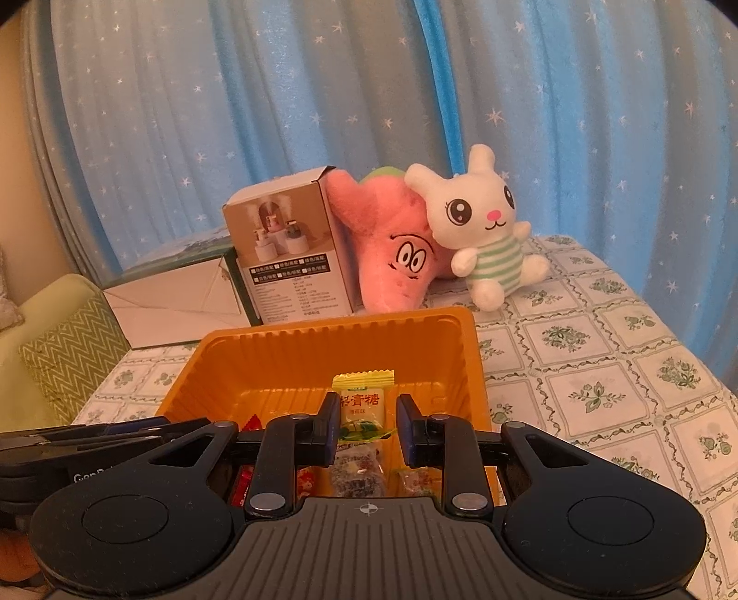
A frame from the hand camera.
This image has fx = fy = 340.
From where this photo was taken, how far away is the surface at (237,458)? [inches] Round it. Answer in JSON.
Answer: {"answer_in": 3}
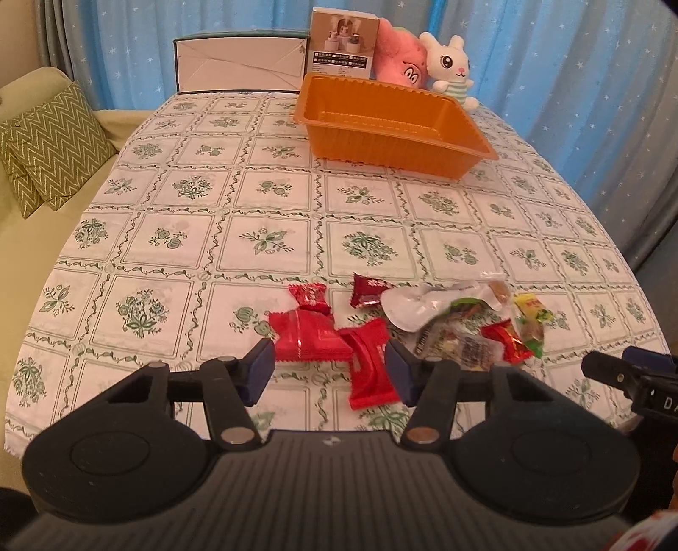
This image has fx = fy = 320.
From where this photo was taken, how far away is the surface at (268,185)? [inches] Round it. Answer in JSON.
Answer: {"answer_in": 14}
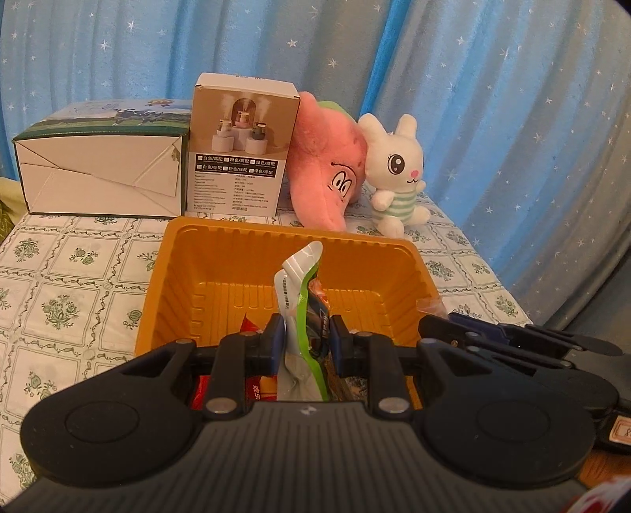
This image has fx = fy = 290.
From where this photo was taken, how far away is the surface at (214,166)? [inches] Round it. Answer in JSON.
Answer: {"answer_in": 15}
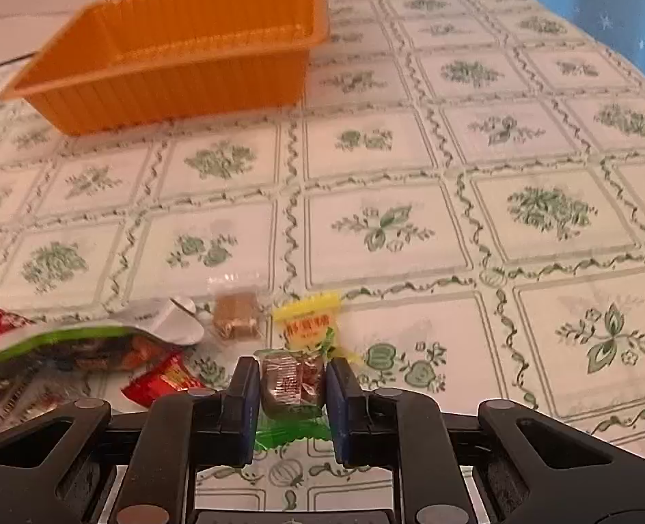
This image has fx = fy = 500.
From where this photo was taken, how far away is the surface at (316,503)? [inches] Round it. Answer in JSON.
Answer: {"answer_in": 7}
